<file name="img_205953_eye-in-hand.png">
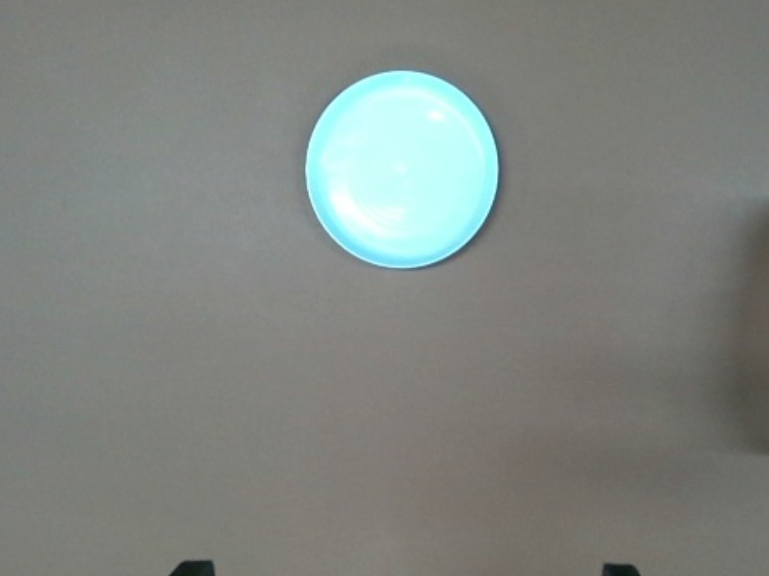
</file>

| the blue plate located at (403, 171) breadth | 18.8 cm |
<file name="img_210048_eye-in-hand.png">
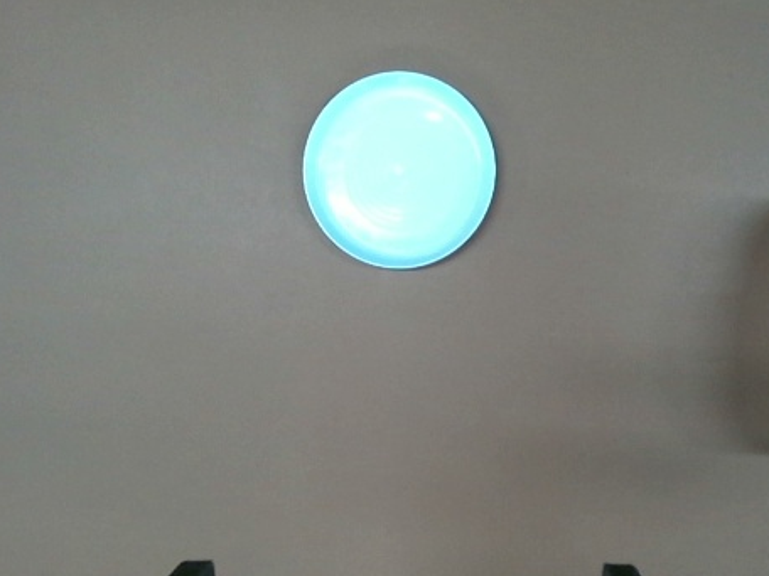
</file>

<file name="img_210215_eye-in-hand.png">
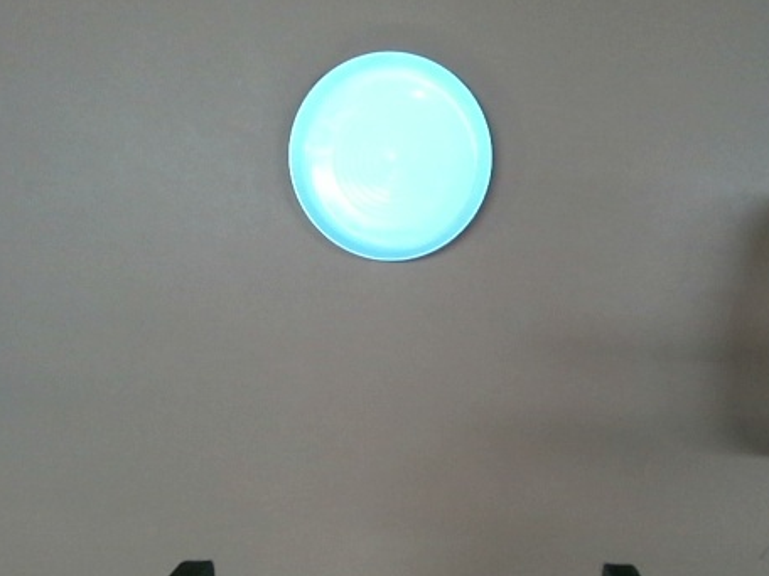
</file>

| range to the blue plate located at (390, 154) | 60.4 cm |
